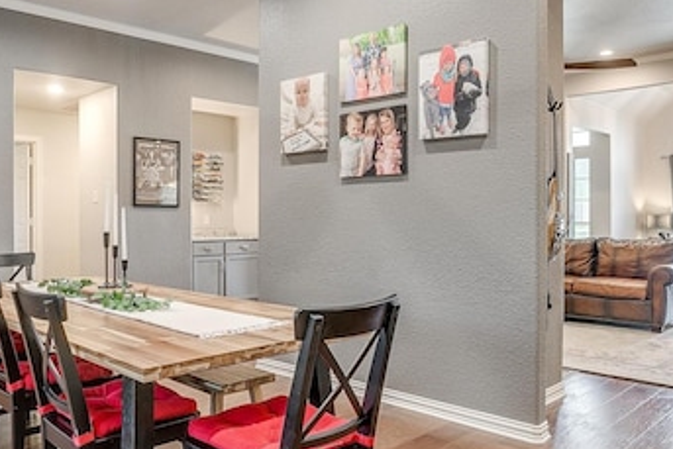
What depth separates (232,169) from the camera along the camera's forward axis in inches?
315

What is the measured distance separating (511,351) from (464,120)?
3.95ft

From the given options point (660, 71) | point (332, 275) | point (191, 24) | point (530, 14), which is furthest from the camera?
point (660, 71)

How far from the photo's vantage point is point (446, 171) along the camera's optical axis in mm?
3375

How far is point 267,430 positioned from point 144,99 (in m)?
4.97

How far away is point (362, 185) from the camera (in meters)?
3.76

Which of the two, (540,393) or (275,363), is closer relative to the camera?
(540,393)

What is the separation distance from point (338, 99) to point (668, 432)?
2.57 m

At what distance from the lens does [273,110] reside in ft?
13.9

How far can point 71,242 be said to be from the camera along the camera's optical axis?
741cm

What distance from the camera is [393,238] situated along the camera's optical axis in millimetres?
3608

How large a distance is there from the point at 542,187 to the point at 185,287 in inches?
168

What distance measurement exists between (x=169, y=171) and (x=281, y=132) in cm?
248

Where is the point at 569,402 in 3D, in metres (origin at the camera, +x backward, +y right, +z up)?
(-3.74, 1.36, -1.06)

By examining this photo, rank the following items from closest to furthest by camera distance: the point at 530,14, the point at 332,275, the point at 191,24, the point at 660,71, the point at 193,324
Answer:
1. the point at 193,324
2. the point at 530,14
3. the point at 332,275
4. the point at 191,24
5. the point at 660,71

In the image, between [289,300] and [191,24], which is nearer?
[289,300]

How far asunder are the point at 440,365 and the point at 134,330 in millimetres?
1902

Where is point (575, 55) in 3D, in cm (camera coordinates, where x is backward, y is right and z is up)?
(-752, 280, 199)

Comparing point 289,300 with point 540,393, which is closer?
point 540,393

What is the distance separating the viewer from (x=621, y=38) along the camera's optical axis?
21.8 feet

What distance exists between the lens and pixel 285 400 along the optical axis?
203 centimetres

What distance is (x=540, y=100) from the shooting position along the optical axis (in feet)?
10.1

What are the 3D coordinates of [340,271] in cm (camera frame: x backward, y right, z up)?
(-388, 1, -30)
